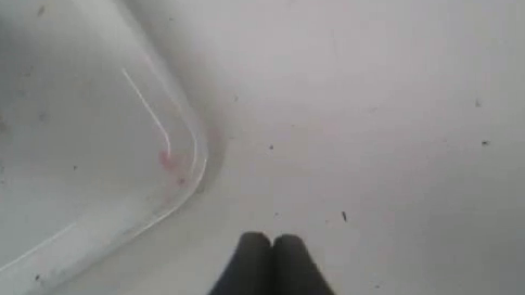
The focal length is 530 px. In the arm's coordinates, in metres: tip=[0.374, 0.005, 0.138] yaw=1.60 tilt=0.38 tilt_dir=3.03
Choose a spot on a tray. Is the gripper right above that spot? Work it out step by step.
Tray: at (64, 138)
Where the gripper would land: (248, 211)
Offset right in the picture: about -0.083 m
Offset up in the picture: about 0.032 m
Picture right, in the arm's axes = (cos(yaw), sin(yaw)) = (cos(1.60), sin(1.60)) = (-0.029, 1.000)
Picture up, in the arm's axes = (-sin(yaw), cos(yaw)) = (-1.000, -0.029)
Move = offset right * picture right + offset up * picture up = -0.083 * (-0.029, 1.000) + 0.032 * (-1.000, -0.029) = (-0.030, -0.084) m
Goal = tip + move = (0.374, 0.005) + (-0.030, -0.084) = (0.344, -0.079) m
Length of the move = sqrt((-0.030)^2 + (-0.084)^2) = 0.089 m
Lined up (within 0.02 m)? 0.089 >= 0.02, so no
